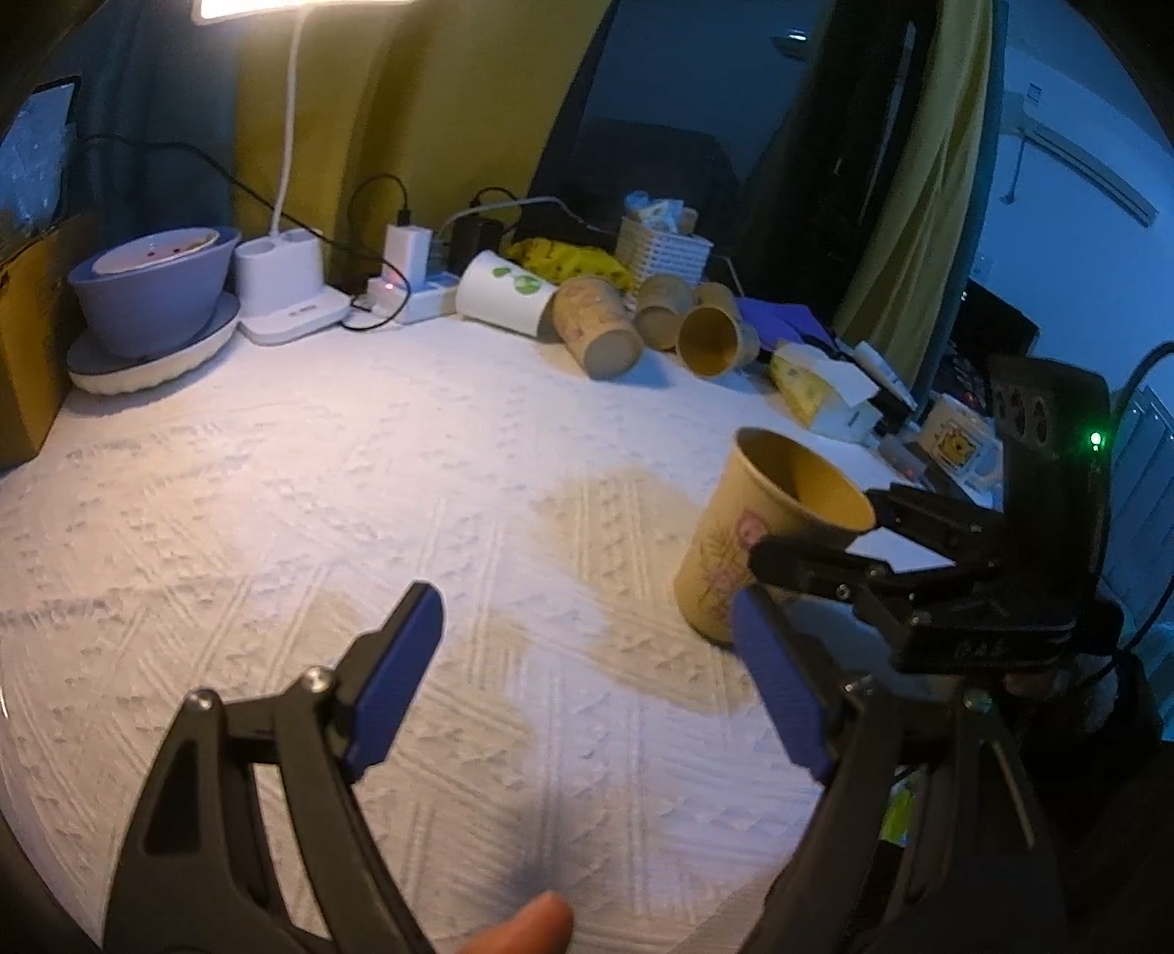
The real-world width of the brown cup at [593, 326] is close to 6 centimeters.
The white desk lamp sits 32 centimeters from the camera.
